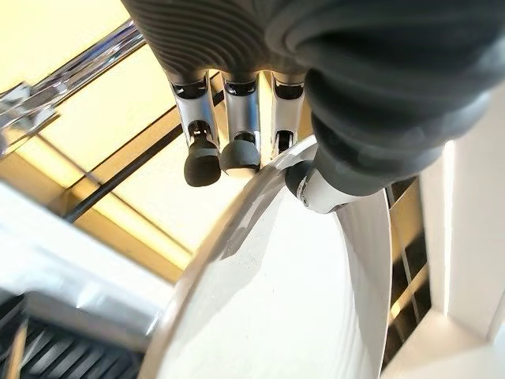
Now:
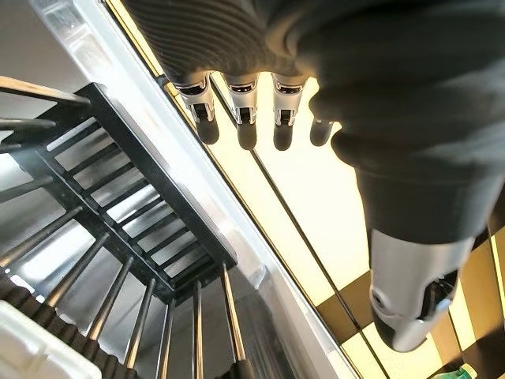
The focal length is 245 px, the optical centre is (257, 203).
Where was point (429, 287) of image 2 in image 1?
on the gripper
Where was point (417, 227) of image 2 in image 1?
on the gripper
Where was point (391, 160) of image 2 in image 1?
on the gripper
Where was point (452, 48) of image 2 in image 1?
on the gripper
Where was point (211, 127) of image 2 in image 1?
moved
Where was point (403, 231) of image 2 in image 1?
on the gripper
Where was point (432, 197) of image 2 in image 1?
on the gripper
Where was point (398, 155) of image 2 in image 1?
on the gripper
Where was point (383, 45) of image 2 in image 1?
on the gripper
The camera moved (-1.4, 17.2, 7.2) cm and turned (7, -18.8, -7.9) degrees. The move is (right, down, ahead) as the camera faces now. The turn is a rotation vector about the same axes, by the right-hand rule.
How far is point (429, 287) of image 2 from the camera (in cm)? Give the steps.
In image 1: it moves with the camera, so can't triangulate
Estimated depth ≈ 7.0 cm
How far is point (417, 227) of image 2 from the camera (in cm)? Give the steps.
In image 1: it moves with the camera, so can't triangulate
Estimated depth ≈ 6.0 cm
